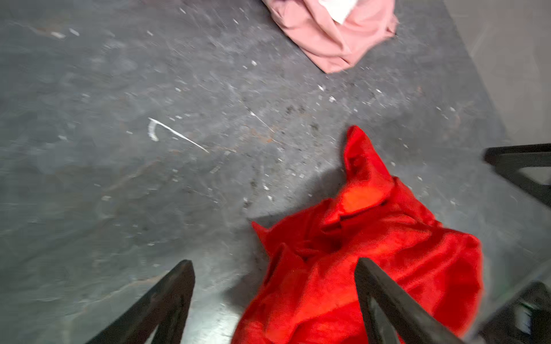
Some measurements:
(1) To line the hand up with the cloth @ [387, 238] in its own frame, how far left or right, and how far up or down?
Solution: right: 0.110 m / down: 0.055 m
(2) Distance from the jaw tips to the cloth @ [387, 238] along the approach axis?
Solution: 0.074 m
